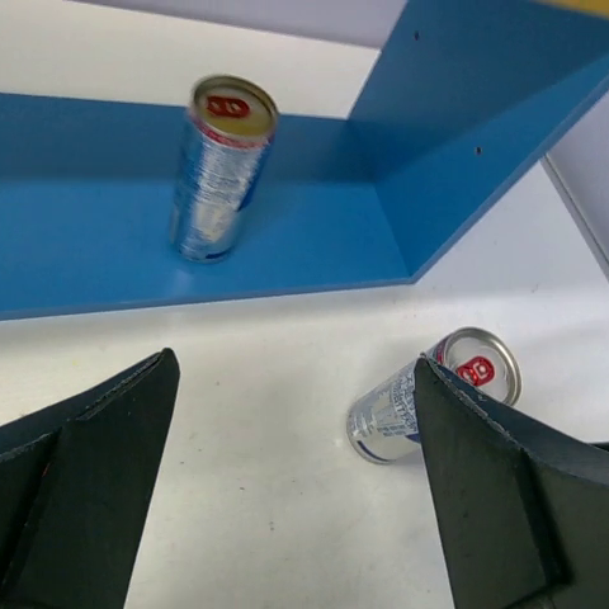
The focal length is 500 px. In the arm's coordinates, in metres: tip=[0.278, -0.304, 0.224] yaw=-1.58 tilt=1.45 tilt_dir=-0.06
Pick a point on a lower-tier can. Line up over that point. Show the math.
Lower-tier can: at (382, 421)
Spot straight below the gripper: (182, 495)
Error right in the picture ≈ 0.115 m
Error up in the picture ≈ 0.047 m
Picture right, in the arm's axes = (cos(yaw), sin(yaw)) = (cos(-1.58), sin(-1.58)) = (-0.009, -1.000)
Picture up, in the arm's axes = (-sin(yaw), cos(yaw)) = (1.000, -0.009)
Move = error right × picture right + error up × picture up = 0.115 × (-0.009, -1.000) + 0.047 × (1.000, -0.009) = (0.046, -0.115) m
Target = tip + move = (0.278, -0.304) + (0.046, -0.115) = (0.324, -0.419) m
Distance to move = √(0.046² + (-0.115)²) = 0.124 m
Lined up already (within 0.02 m)? 0.124 ≥ 0.02, so no
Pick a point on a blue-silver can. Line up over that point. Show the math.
Blue-silver can: at (232, 117)
Spot straight below the gripper: (182, 495)
Error right in the picture ≈ -0.023 m (as if seen from straight overhead; perspective puts the point's pixel right of the landing spot)
Error up in the picture ≈ 0.179 m
Picture right, in the arm's axes = (cos(yaw), sin(yaw)) = (cos(-1.58), sin(-1.58)) = (-0.009, -1.000)
Picture up, in the arm's axes = (-sin(yaw), cos(yaw)) = (1.000, -0.009)
Move = error right × picture right + error up × picture up = -0.023 × (-0.009, -1.000) + 0.179 × (1.000, -0.009) = (0.179, 0.021) m
Target = tip + move = (0.278, -0.304) + (0.179, 0.021) = (0.457, -0.283) m
Distance to move = √(0.179² + 0.021²) = 0.180 m
Lined up already (within 0.02 m)? 0.180 ≥ 0.02, so no
